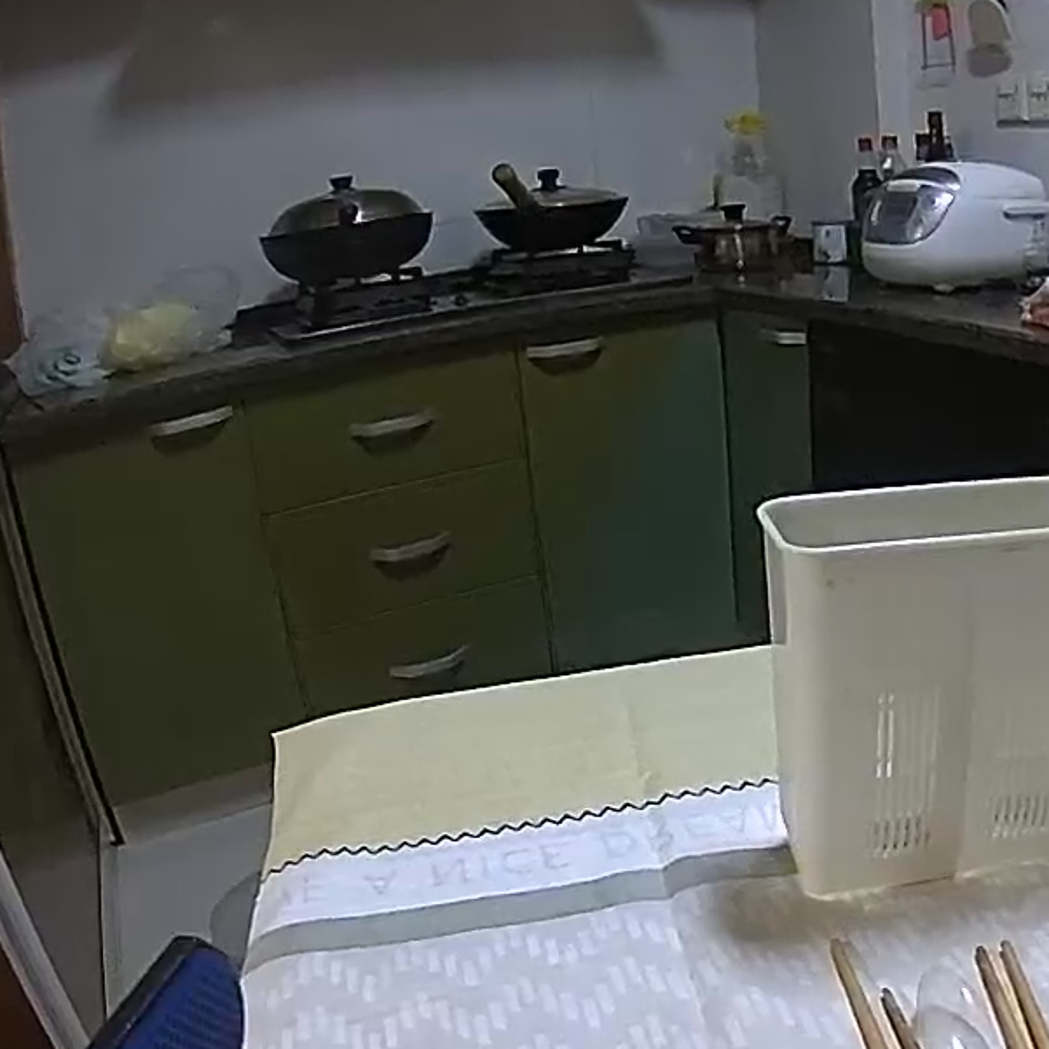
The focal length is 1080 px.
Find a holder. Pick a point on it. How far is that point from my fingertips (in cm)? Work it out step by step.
Where the fingertips would meet: pixel (684, 933), depth ≈ 13.1 cm
Holder: pixel (950, 693), depth ≈ 40.8 cm
Ahead = object depth − fingertip depth = 40.8 − 13.1 = 27.7 cm
Right of the fingertips ≈ 10.3 cm
Down from the fingertips ≈ -1.9 cm
Straight-line distance = √(ahead² + right² + down²) = √(27.7² + 10.3² + (-1.9)²) = 29.6 cm
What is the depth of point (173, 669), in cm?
170.0
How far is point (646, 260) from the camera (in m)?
2.185
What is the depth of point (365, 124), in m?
1.996
